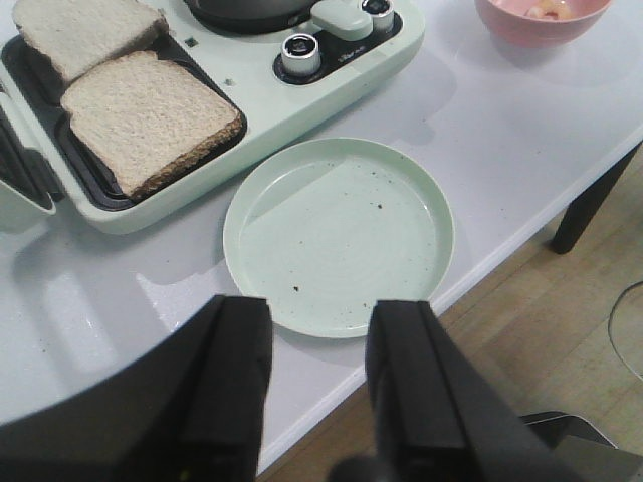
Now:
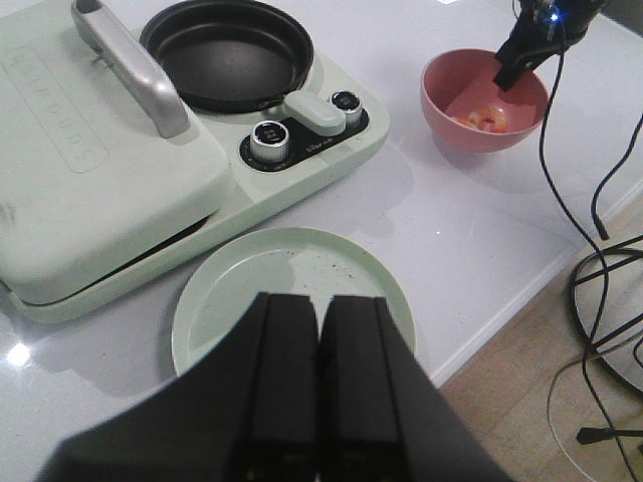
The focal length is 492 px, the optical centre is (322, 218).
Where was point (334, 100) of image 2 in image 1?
[364, 7]
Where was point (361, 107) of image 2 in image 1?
[392, 11]
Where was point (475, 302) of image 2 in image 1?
[521, 198]
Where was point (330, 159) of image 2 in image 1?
[362, 67]
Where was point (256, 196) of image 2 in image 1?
[289, 110]
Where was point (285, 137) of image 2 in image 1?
[315, 47]
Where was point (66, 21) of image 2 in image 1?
out of view
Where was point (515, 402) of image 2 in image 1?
[597, 323]
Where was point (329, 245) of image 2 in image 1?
[367, 154]
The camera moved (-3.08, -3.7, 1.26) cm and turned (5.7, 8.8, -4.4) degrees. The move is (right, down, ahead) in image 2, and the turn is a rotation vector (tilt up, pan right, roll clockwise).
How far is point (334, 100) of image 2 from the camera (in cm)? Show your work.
Same point in image 1: (364, 7)
Lens distortion: small
With the camera's turn undone = (364, 7) rotated by (-5.7, -8.8, 4.4) degrees = (302, 64)
Shift in y = 64 − 100 = -36 px
Pixels from centre = 64 − 218 = -154 px
Depth = (focal length × move down − pixels from centre × move ahead) / shift = (492 × (-3.7) − (-154) × 1.26) / (-36) = (-1820.4 − (-194.04)) / (-36) = -1626.36 / (-36) = 45.2 cm
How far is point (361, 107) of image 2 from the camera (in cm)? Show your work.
Same point in image 1: (392, 11)
Lens distortion: small
With the camera's turn undone = (392, 11) rotated by (-5.7, -8.8, 4.4) degrees = (328, 71)
Shift in y = 71 − 107 = -36 px
Pixels from centre = 71 − 218 = -147 px
Depth = (focal length × move down − pixels from centre × move ahead) / shift = (492 × (-3.7) − (-147) × 1.26) / (-36) = (-1820.4 − (-185.22)) / (-36) = -1635.18 / (-36) = 45.4 cm
